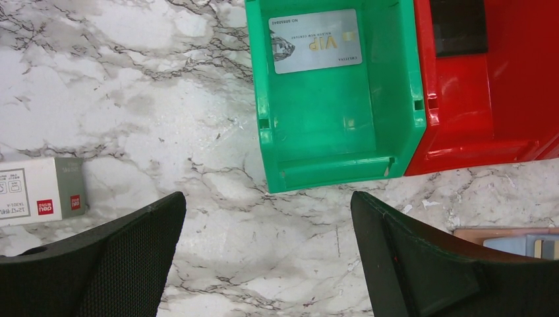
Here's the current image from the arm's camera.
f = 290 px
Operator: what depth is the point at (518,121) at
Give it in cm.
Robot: 25.5 centimetres
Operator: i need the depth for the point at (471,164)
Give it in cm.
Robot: 25.3 centimetres
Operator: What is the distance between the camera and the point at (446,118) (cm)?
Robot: 28.4 centimetres
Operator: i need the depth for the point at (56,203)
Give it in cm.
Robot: 24.2 centimetres
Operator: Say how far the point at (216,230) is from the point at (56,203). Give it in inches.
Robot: 5.4 inches
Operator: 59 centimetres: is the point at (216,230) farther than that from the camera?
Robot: no
